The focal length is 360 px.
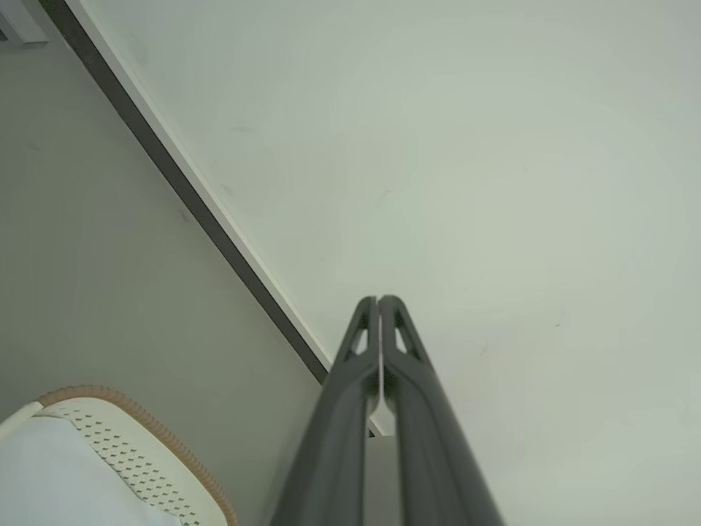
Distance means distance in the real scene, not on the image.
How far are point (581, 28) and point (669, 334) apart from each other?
617 mm

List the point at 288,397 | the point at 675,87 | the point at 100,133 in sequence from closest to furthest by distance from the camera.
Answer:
the point at 675,87, the point at 100,133, the point at 288,397

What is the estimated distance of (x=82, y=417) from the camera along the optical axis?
1.134 feet

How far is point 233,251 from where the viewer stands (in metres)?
0.75

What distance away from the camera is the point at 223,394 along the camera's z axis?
25.84 inches

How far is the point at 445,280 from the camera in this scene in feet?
2.31

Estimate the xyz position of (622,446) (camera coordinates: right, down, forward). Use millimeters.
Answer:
(719, 486, 854)

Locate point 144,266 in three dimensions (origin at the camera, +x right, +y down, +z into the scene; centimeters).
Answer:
(-34.1, 0.6, 60.3)

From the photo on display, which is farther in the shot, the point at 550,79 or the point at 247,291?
the point at 247,291

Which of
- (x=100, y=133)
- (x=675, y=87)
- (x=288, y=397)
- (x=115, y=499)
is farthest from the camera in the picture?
(x=288, y=397)

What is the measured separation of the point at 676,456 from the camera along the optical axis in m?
0.84

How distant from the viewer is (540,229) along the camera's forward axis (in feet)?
2.03

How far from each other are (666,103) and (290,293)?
0.73 metres

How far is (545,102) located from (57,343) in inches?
29.67

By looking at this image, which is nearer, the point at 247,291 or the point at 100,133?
the point at 100,133

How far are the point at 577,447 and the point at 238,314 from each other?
938 millimetres

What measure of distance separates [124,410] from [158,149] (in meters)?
0.48

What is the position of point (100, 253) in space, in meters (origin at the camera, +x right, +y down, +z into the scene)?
(-0.373, -0.014, 0.544)

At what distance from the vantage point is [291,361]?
2.820ft

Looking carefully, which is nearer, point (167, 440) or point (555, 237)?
point (167, 440)

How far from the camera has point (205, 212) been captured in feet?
2.33

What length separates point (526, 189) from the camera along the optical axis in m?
0.59

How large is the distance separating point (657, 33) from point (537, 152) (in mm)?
213
